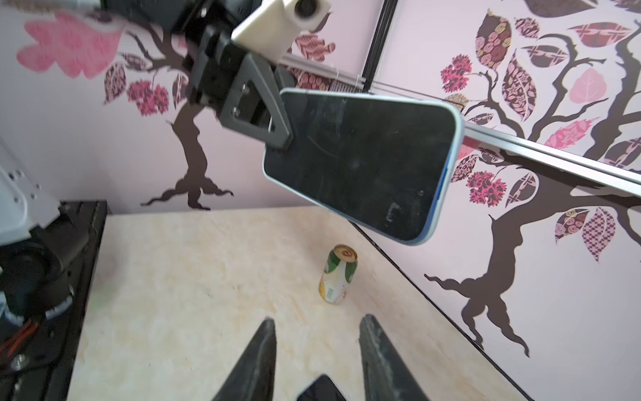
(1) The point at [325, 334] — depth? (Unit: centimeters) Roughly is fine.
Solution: Relative to the camera, the point at [325, 334] sits at a depth of 49 centimeters.
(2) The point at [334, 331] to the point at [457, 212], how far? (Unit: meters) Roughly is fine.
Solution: The point at [457, 212] lies at a distance from the point at [334, 331] of about 0.43 meters.
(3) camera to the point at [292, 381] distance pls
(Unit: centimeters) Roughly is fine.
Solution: The distance between the lens and the point at [292, 381] is 40 centimeters.
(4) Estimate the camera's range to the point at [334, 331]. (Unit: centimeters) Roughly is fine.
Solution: The distance from the camera to the point at [334, 331] is 50 centimeters.
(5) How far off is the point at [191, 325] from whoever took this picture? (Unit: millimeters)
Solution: Looking through the camera, the point at [191, 325] is about 428 millimeters away.
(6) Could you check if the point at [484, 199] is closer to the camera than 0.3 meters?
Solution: No.
